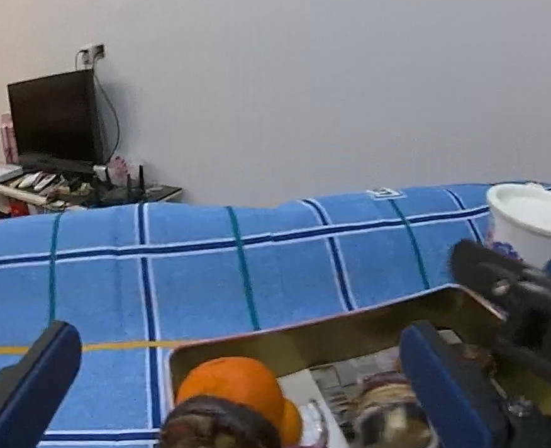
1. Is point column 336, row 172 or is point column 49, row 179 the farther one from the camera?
point column 49, row 179
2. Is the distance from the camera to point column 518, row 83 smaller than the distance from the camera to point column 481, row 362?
no
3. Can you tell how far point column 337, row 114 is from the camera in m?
~1.22 m
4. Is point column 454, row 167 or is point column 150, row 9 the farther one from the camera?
point column 150, row 9
